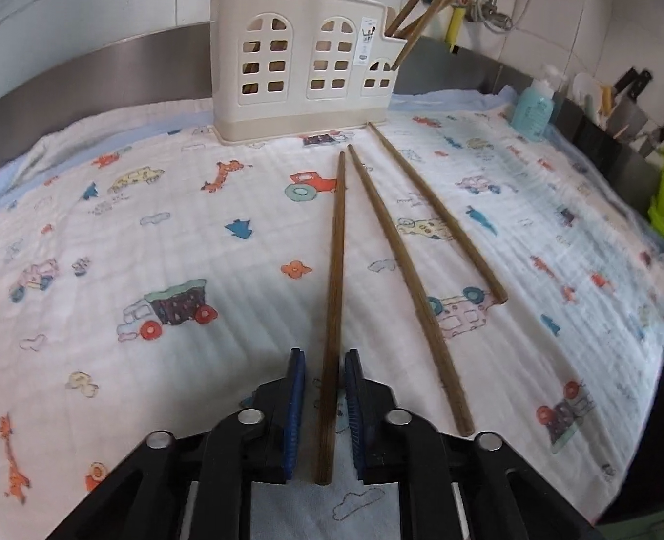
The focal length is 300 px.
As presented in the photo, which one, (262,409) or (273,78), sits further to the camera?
(273,78)

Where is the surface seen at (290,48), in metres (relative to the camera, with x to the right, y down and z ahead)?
(-0.032, -0.183, 0.197)

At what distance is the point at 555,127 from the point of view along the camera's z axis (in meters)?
0.435

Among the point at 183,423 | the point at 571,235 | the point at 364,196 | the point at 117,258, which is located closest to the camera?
the point at 183,423

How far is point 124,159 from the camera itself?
0.219 meters

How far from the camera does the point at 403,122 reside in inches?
13.05

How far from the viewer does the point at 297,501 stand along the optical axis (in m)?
0.087

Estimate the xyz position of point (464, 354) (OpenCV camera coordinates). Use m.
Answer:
(0.067, 0.042, 0.138)

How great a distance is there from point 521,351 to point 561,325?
52 mm

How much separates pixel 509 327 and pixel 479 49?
619mm

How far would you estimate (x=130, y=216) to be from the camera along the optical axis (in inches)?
6.72

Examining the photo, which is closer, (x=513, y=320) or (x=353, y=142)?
(x=513, y=320)

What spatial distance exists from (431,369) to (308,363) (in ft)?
0.190

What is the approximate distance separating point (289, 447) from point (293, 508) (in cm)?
4.8

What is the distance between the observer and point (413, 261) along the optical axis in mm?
175

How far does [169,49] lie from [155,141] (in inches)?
4.66

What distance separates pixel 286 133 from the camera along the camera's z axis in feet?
0.855

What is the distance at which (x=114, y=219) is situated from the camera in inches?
6.58

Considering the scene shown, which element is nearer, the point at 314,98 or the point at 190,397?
the point at 190,397

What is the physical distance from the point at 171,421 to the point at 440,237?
0.186 m

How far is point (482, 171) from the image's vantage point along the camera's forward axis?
0.279m

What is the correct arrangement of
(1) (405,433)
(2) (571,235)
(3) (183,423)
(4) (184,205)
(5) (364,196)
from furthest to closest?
1. (2) (571,235)
2. (5) (364,196)
3. (4) (184,205)
4. (3) (183,423)
5. (1) (405,433)

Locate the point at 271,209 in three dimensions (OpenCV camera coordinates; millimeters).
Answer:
(-39, -39, 189)
